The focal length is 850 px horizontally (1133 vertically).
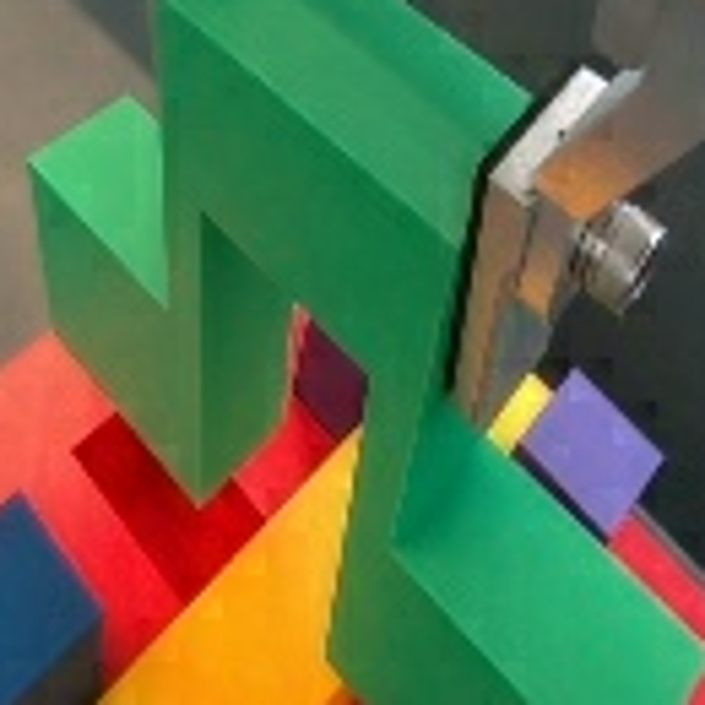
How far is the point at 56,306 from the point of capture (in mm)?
210

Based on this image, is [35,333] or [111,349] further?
[35,333]

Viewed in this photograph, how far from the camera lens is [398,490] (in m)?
0.141

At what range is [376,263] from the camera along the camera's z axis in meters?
0.122

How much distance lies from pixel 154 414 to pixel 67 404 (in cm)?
7.7

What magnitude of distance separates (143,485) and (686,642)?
0.621 feet

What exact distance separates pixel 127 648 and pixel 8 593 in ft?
0.204

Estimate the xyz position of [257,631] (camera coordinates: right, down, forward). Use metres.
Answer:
(-0.024, 0.052, 0.208)

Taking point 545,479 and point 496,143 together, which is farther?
point 545,479

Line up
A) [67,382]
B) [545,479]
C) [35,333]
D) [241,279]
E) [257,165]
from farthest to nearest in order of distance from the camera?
[35,333]
[67,382]
[545,479]
[241,279]
[257,165]

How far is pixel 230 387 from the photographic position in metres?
0.184

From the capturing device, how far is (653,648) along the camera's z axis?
0.146m

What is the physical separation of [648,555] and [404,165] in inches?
7.99

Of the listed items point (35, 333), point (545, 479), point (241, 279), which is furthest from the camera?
point (35, 333)

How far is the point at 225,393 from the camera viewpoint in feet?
0.601

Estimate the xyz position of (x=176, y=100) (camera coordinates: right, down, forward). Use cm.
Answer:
(-3.0, -3.2, 14.2)

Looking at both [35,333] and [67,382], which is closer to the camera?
[67,382]

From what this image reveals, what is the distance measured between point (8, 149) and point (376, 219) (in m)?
0.314

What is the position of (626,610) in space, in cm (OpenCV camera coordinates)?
(4.8, 3.4, 15.0)

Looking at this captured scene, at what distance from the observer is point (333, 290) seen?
5.19 inches

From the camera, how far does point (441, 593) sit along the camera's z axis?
147 mm

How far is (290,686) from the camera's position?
0.203 meters

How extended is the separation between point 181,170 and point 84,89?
29.3 centimetres
